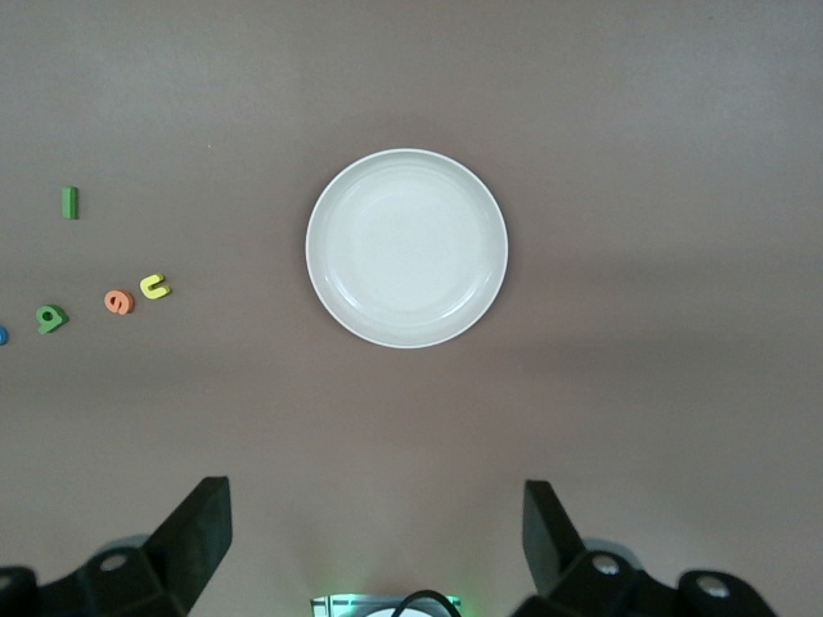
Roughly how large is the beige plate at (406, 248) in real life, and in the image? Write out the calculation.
True size ≈ 19.9 cm
Opposite edges: (305, 248), (508, 248)
Size in the image = 508 − 305 = 203 px
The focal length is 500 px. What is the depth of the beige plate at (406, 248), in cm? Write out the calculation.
Distance = focal length × true size / size in the image = 500 × 19.9 / 203 = 49.0 cm
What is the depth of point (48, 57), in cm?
45.9
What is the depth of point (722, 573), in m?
0.10
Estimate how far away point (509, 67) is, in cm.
46.0
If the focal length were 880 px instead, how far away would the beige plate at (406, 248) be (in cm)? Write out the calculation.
Distance = focal length × true size / size in the image = 880 × 19.9 / 203 = 86.3 cm
